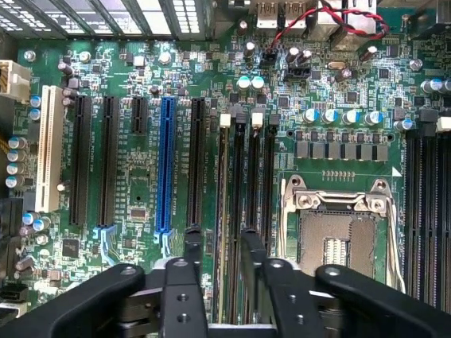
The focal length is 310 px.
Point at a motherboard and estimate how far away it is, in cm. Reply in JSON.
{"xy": [147, 139], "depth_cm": 22.0}
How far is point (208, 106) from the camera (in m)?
0.217
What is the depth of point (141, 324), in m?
0.097
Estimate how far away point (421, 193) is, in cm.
20.3
